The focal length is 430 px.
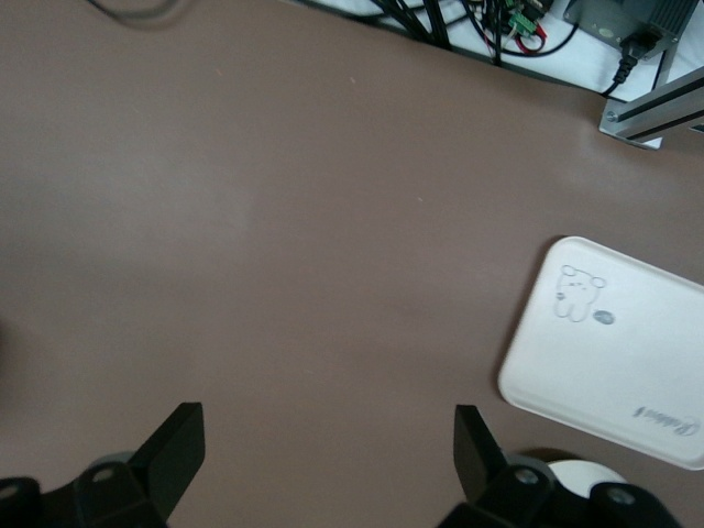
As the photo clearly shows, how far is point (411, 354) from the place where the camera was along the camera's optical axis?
1.692ft

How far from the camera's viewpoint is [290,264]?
19.74 inches

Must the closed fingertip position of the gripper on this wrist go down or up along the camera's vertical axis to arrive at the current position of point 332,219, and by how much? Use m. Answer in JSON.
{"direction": "up", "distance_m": 0.120}

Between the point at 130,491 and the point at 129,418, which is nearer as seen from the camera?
the point at 130,491

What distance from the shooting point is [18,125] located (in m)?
0.475

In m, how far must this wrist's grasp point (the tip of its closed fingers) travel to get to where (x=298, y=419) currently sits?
0.371

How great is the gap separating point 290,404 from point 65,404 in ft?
0.861

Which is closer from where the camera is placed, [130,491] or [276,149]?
[130,491]

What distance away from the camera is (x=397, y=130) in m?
0.501

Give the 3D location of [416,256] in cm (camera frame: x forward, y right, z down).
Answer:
(51.0, 7.3, -1.4)

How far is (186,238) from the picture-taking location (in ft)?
1.617

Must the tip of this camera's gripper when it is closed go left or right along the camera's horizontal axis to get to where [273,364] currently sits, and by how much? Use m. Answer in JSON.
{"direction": "left", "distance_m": 0.087}

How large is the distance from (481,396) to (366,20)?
0.471m

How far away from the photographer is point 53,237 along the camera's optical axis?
0.484 metres

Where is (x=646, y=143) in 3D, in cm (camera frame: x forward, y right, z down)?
(51.3, 35.3, -15.2)

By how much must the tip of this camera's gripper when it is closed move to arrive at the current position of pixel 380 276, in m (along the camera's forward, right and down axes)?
(0.344, 0.040, -0.053)

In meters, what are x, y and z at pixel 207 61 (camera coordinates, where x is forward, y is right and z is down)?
(0.484, -0.169, -0.238)

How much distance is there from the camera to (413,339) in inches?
20.27

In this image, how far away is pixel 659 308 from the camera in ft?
1.735

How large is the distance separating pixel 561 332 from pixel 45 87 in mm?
666

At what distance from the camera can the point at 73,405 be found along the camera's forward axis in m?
0.494

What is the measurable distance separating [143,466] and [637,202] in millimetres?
592

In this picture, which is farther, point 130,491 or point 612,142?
point 612,142

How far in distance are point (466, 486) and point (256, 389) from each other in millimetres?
410

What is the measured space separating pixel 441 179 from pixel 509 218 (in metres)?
0.096
